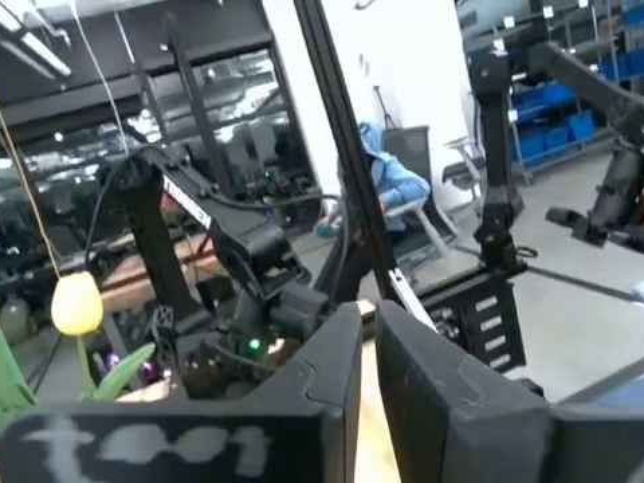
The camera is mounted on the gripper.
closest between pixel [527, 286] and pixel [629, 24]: pixel [527, 286]
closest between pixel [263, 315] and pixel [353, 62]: pixel [263, 315]
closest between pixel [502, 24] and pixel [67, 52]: pixel [67, 52]
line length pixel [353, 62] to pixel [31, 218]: 11 ft
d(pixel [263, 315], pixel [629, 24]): 20 ft
